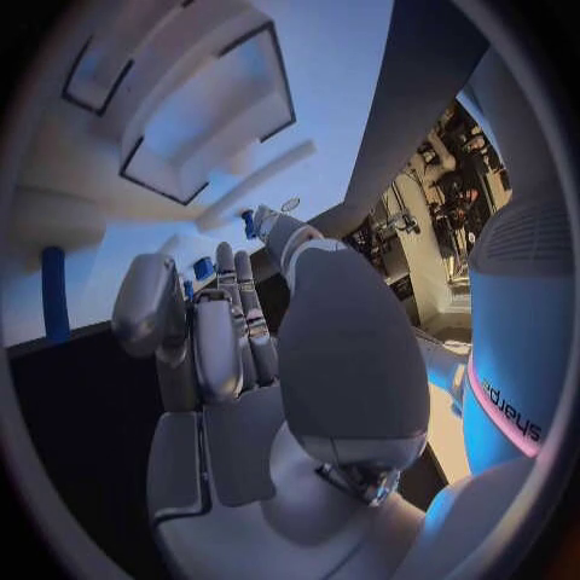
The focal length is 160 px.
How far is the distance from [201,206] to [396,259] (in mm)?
1596

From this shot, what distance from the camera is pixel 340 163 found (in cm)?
14.3

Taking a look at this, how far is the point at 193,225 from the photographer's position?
12.1 cm

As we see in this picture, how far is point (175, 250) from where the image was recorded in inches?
5.36

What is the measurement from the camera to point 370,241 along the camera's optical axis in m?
0.600

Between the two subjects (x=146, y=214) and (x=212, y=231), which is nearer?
(x=146, y=214)

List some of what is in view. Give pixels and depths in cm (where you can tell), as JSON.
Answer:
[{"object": "board", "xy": [183, 134], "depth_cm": 4.3}, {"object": "blue peg", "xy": [54, 294]}]

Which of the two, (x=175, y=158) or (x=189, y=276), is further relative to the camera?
(x=189, y=276)

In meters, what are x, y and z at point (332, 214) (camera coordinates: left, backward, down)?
(-0.090, -0.297, -0.116)

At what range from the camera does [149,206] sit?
0.075 meters

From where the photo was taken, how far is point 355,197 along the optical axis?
26.4 centimetres

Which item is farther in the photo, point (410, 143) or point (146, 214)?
point (410, 143)

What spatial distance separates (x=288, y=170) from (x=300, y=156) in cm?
1.4

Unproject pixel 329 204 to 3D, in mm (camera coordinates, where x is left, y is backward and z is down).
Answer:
(-67, -238, -106)

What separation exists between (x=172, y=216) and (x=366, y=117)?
0.525 feet

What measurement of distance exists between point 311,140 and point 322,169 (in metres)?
0.044

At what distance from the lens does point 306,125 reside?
0.275ft

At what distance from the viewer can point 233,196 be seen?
0.379 feet
